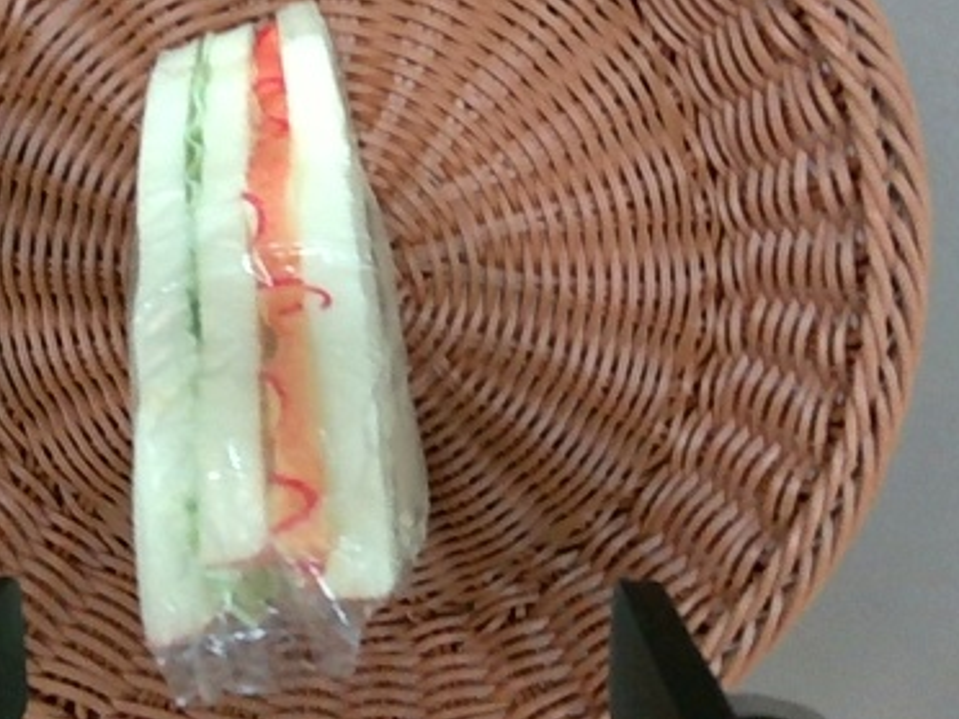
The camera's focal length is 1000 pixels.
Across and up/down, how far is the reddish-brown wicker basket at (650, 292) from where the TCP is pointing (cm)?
8.3 cm right / 2.8 cm up
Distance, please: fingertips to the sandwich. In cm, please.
5.6 cm
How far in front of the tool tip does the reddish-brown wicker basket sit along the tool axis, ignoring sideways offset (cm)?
12.2 cm
